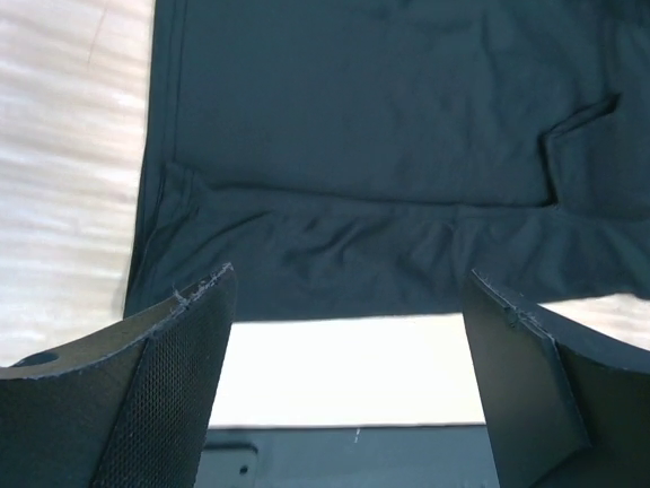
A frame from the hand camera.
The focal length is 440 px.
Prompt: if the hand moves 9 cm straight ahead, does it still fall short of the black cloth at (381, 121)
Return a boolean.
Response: True

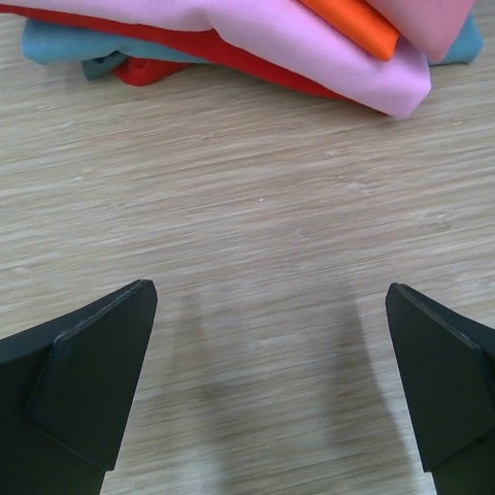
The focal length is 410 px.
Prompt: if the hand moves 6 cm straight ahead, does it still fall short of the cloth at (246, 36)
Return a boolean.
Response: True

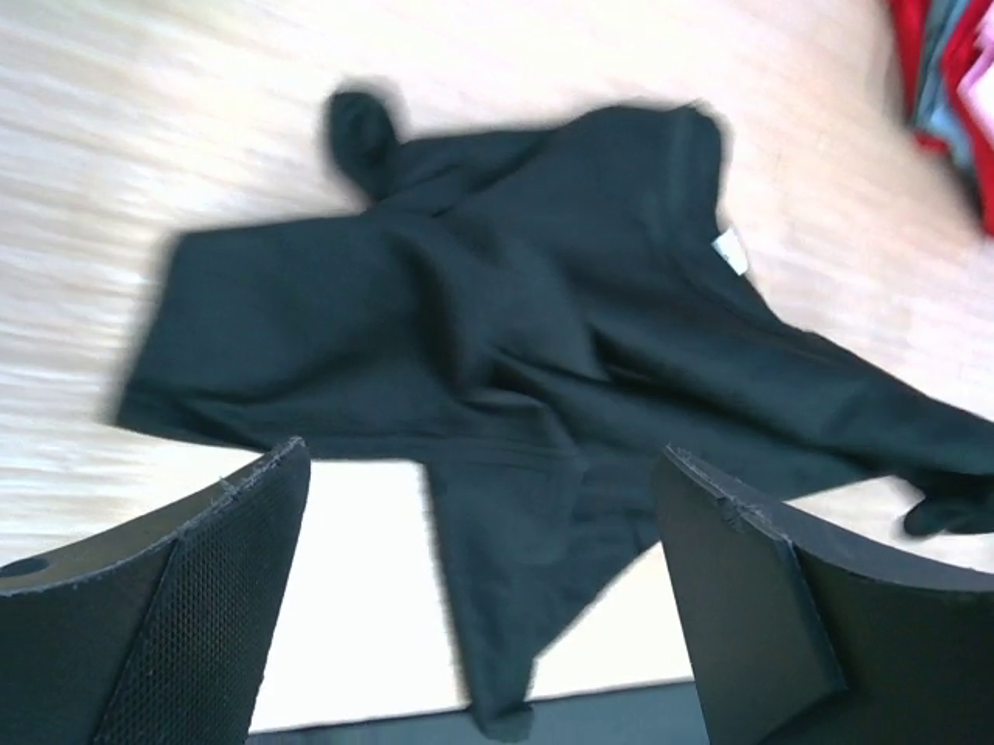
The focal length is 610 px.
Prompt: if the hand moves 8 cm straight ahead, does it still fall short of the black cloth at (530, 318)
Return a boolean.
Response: True

